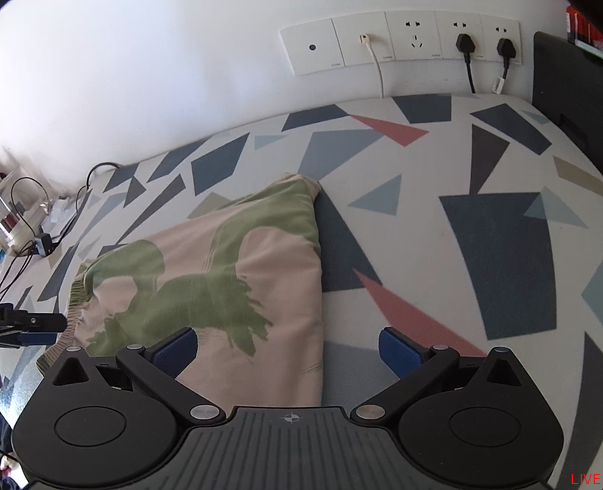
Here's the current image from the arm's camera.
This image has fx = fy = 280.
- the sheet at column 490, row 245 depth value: 181mm
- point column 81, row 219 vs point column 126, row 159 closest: Point column 81, row 219
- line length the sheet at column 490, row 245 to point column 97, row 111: 738mm
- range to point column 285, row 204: 242mm
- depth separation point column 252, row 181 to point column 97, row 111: 134mm
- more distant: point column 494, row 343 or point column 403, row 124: Point column 403, row 124
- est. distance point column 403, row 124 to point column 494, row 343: 300mm
